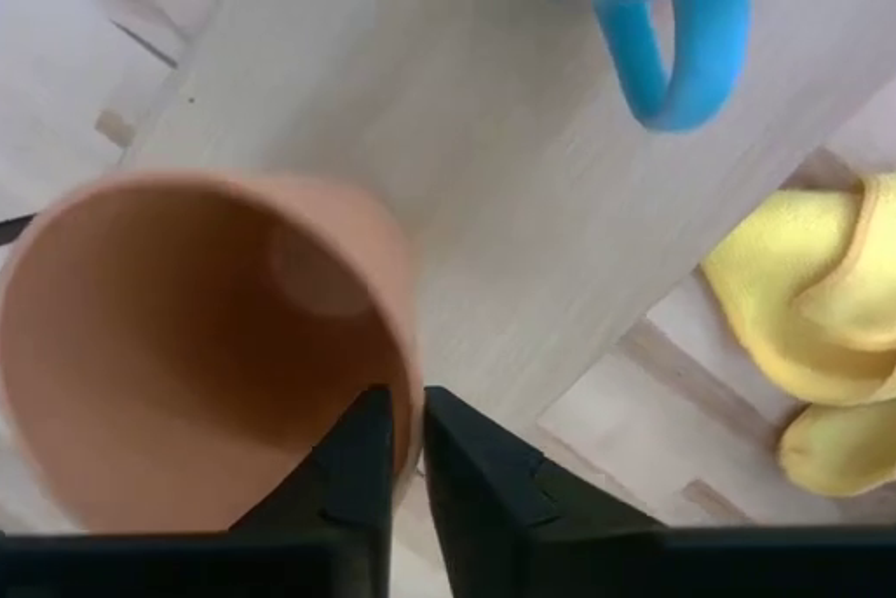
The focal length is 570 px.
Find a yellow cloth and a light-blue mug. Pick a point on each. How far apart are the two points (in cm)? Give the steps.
Yellow cloth: at (814, 271), depth: about 23.2 cm
Light-blue mug: at (675, 98), depth: about 12.7 cm
Difference across the image: about 12.0 cm
Depth difference = 23.2 - 12.7 = 10.5 cm
Total distance = sqrt(difference across the image^2 + depth difference^2) = sqrt(12.0^2 + 10.5^2) = 15.9 cm
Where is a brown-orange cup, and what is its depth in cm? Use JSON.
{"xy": [203, 307], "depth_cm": 17.1}
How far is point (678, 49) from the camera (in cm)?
12.2
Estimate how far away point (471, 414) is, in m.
0.093
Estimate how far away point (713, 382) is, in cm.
27.7
